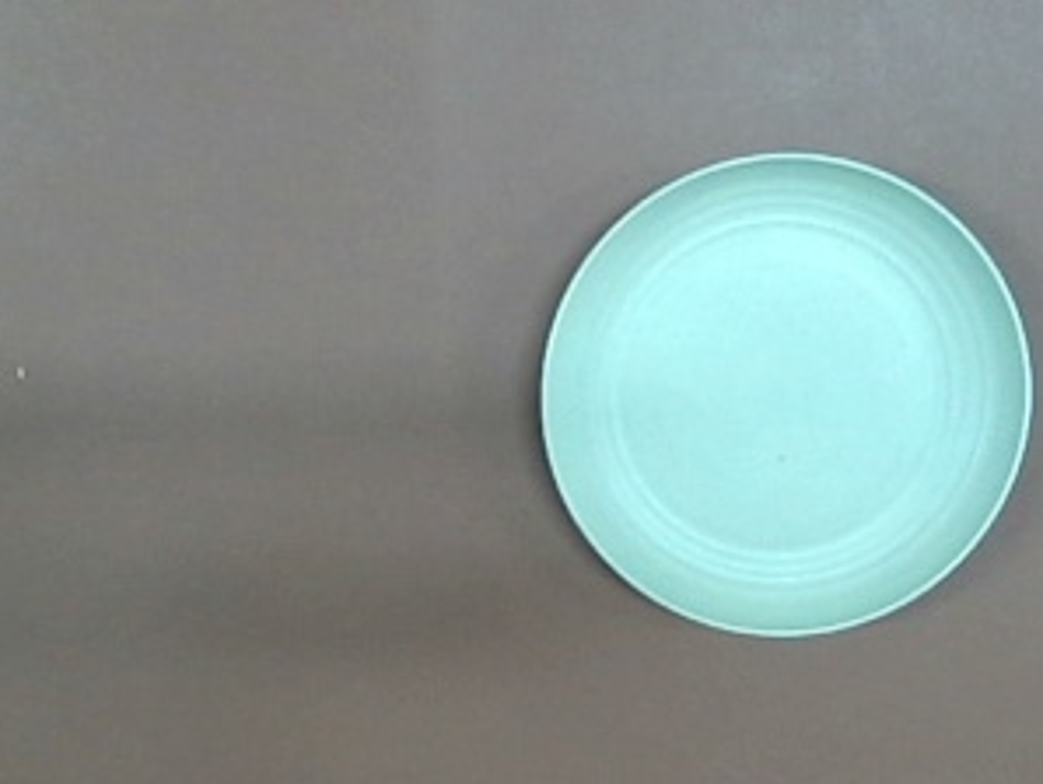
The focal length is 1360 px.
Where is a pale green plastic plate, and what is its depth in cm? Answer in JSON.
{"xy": [789, 372], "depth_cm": 63.3}
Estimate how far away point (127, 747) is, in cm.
69.0
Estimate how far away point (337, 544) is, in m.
0.666
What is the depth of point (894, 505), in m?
0.639
